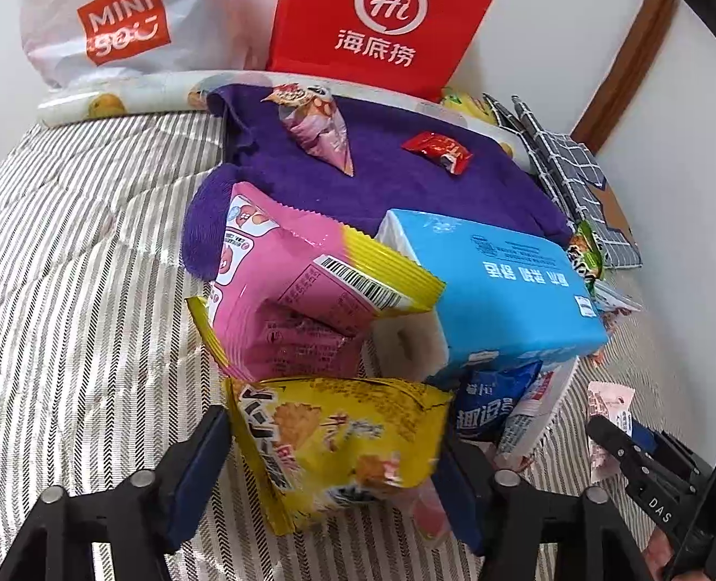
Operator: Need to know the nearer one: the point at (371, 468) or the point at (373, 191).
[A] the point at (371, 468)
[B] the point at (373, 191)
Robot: A
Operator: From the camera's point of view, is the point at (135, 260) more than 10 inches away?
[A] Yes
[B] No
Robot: B
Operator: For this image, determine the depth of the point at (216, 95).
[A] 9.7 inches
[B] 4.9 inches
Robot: A
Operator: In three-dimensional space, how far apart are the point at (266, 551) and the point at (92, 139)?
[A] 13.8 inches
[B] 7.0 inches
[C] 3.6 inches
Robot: A
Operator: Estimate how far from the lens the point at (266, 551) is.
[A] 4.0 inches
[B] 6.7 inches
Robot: A
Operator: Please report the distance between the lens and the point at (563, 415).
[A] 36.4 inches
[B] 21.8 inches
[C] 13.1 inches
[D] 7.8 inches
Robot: D
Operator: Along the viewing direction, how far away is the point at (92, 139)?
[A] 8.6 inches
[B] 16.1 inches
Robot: A
